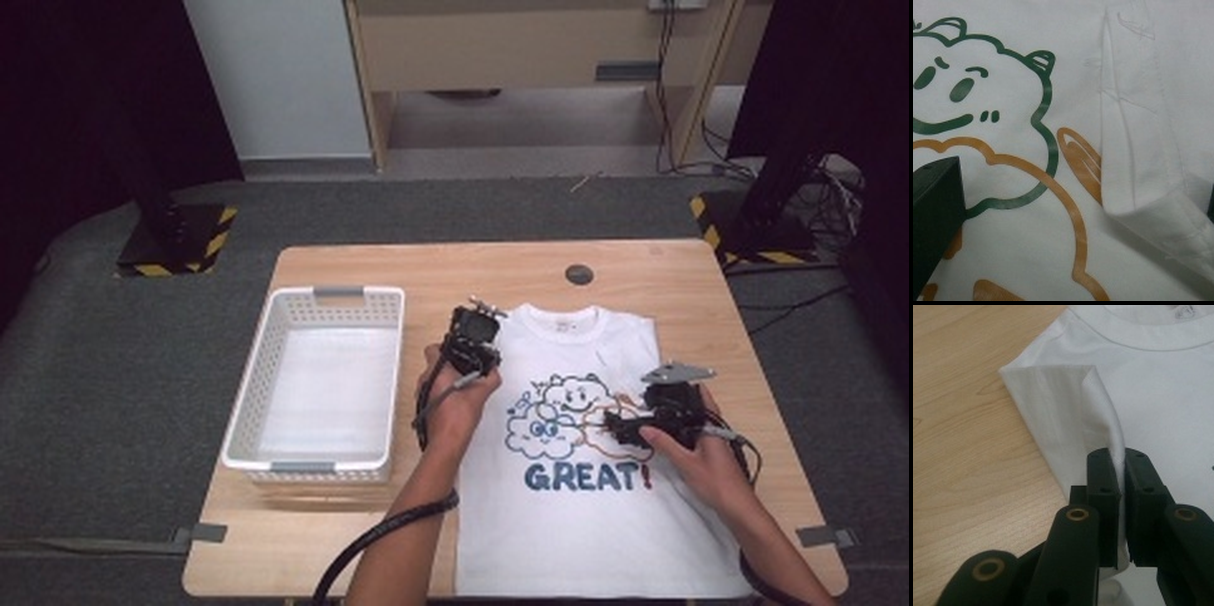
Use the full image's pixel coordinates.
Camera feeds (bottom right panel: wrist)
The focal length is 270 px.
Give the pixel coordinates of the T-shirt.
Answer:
(1198,385)

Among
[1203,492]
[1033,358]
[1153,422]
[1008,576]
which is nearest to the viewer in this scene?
[1008,576]

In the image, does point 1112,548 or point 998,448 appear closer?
point 1112,548

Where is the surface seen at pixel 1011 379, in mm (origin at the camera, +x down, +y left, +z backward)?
(-48, 33, -176)

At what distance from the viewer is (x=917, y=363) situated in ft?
0.63

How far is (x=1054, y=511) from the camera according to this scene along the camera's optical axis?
151mm

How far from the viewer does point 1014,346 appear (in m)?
0.19

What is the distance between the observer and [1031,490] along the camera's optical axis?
156 mm

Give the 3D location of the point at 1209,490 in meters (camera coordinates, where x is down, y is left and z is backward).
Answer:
(0.018, -0.078, -0.138)

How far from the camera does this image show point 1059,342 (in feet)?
0.60

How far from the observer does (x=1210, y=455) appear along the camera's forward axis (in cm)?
14.7

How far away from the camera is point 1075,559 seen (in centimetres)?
5.6

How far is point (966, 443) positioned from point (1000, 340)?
3.04 inches

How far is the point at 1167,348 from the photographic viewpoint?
175 mm

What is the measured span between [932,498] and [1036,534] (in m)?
0.06

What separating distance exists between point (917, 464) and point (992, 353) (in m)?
0.09

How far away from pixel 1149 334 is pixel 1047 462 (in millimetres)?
112

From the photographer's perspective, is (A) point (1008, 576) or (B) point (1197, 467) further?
(B) point (1197, 467)
